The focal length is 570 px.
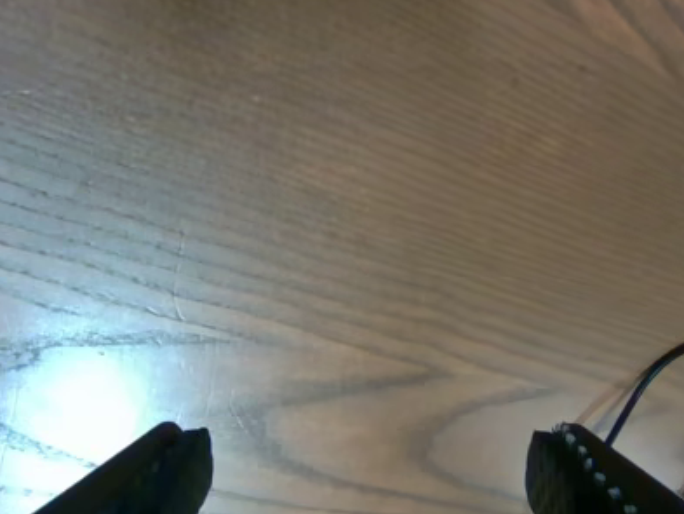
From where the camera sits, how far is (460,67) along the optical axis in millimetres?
239

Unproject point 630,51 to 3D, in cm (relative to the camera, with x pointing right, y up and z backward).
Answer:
(14.2, 10.1, -26.8)

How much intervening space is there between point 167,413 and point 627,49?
0.272 metres

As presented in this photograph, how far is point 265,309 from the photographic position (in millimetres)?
244

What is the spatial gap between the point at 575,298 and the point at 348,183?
15.4cm

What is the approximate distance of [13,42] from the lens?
18.3 cm

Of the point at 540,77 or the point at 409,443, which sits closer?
the point at 540,77

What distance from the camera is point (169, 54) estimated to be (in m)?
0.200

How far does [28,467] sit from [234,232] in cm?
12.4

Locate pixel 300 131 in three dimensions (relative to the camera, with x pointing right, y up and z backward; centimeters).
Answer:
(-1.6, 4.9, -22.4)

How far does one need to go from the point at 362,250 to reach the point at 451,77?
0.274 ft

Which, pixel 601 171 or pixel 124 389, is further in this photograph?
pixel 601 171

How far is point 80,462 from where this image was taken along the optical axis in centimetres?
23.7

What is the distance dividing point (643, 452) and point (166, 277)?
13.45 inches

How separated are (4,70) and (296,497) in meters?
0.221

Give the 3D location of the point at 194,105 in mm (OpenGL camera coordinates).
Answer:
(-53, 55, -208)

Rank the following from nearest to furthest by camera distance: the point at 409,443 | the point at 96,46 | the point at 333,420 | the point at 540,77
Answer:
1. the point at 96,46
2. the point at 540,77
3. the point at 333,420
4. the point at 409,443

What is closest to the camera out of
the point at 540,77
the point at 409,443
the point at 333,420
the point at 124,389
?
the point at 124,389

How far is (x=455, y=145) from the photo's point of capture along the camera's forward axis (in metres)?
0.250

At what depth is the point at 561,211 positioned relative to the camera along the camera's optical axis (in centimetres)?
28.4

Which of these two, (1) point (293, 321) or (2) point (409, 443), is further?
(2) point (409, 443)

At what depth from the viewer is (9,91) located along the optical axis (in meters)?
0.187

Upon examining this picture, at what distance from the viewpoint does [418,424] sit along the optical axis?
0.971 ft
